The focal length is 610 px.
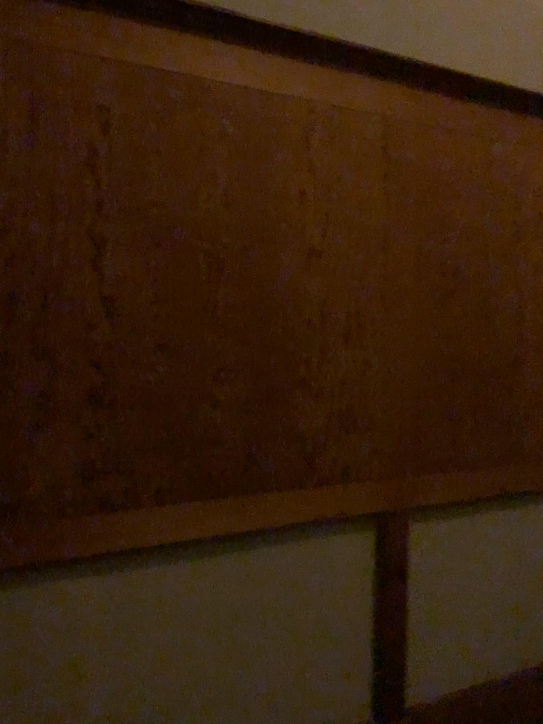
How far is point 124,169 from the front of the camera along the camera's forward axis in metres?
1.49

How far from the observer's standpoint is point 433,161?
198 cm

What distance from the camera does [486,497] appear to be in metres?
2.17

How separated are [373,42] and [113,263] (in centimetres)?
110

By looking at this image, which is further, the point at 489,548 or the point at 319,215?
the point at 489,548

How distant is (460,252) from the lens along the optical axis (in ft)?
6.71

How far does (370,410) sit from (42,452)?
0.97 meters

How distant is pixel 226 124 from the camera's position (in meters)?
1.62

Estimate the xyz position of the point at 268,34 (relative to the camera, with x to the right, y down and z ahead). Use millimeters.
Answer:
(-5, -878, 1665)

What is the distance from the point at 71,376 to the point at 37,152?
0.52 metres

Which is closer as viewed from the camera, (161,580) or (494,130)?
(161,580)

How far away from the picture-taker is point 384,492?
193 centimetres

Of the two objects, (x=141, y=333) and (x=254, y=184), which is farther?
(x=254, y=184)

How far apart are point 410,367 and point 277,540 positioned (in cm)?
68

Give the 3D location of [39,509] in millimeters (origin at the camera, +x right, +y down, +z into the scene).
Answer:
(-545, 366, 1435)

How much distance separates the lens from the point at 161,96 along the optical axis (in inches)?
60.3

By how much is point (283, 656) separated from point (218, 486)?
0.58m

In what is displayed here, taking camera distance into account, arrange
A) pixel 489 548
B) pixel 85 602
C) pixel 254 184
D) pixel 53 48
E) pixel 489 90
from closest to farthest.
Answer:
pixel 53 48 < pixel 85 602 < pixel 254 184 < pixel 489 90 < pixel 489 548

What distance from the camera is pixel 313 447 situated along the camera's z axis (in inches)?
70.8

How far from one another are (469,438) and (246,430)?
2.82 feet

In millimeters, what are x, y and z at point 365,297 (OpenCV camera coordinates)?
(290, -175, 1865)

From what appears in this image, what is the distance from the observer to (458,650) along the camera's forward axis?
84.2 inches

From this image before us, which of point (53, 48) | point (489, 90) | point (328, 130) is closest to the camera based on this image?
point (53, 48)
